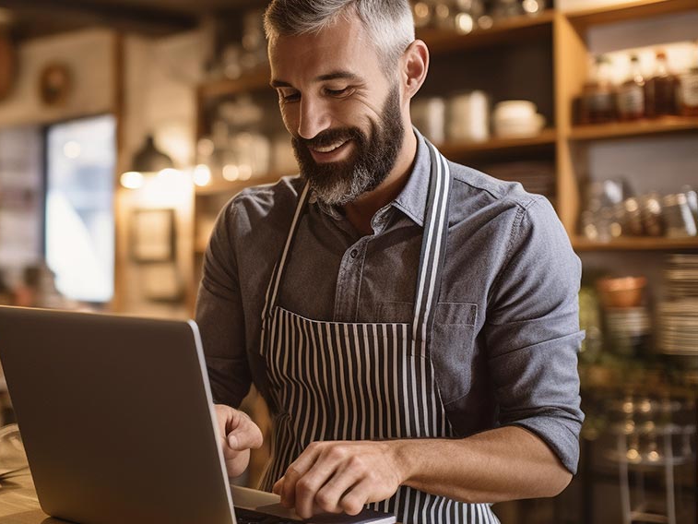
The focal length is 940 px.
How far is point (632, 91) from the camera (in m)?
3.396
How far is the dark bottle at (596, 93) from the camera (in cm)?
347.5
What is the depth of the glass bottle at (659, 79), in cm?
336.7
